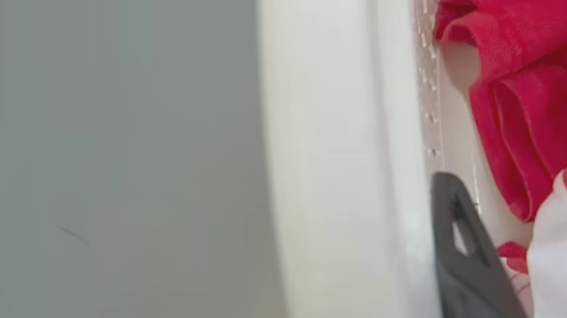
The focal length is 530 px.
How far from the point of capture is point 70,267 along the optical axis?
0.23m

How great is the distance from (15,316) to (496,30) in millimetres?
215

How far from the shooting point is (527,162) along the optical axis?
0.16m

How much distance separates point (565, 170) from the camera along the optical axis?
13.7 centimetres

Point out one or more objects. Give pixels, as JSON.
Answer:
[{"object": "handle", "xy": [341, 222]}]

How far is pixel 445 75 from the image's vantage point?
170mm

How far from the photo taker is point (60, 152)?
0.23 metres

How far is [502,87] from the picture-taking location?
0.518ft

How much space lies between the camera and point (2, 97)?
23.8 cm

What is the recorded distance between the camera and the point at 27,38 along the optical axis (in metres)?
0.24

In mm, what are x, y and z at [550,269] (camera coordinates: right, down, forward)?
(76, 32, 138)

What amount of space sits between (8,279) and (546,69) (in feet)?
0.73

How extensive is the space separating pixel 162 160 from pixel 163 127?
0.01 metres

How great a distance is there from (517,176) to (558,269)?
3.5 centimetres

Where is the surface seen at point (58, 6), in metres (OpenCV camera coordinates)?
(-0.091, -0.063, 0.235)
